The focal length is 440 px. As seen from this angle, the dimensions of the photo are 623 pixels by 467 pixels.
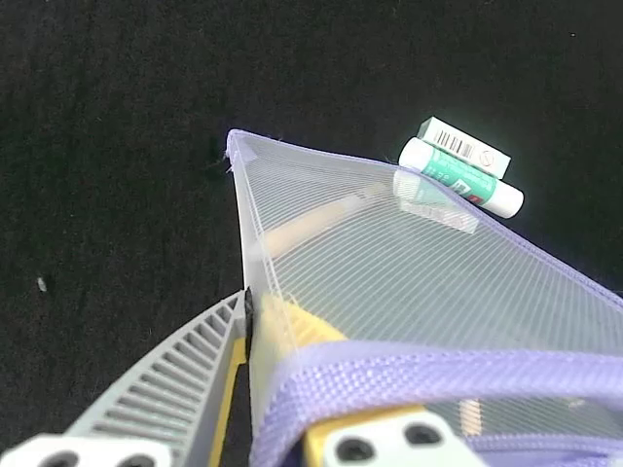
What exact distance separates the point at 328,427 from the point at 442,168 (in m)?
0.238

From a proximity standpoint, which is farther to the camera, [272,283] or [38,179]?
[38,179]

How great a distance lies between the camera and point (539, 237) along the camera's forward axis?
297 mm

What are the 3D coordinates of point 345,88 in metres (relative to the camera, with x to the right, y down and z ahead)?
(0.027, -0.086, 0.274)

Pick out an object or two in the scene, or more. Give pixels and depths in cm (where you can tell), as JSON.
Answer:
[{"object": "green-and-white glue stick", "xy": [458, 177], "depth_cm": 29.1}, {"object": "wooden pencil", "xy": [311, 227], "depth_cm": 21.5}, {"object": "mesh pouch", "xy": [389, 282]}, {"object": "small white-and-green box", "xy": [466, 148], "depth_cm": 29.1}]

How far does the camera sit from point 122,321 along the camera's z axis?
25.2 centimetres

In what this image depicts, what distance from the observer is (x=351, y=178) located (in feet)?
0.858

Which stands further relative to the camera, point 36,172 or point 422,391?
point 36,172

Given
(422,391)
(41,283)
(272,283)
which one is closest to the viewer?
(422,391)

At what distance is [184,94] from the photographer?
10.22 inches

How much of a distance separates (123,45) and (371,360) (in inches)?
9.54

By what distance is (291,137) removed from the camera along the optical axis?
10.58 inches

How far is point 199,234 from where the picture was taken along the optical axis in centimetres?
25.9

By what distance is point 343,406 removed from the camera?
0.079m

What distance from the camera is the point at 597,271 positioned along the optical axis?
0.300 metres

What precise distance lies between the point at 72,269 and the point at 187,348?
0.580ft

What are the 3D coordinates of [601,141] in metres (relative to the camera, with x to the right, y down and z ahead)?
(0.204, -0.059, 0.302)

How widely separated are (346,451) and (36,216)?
23.5 centimetres
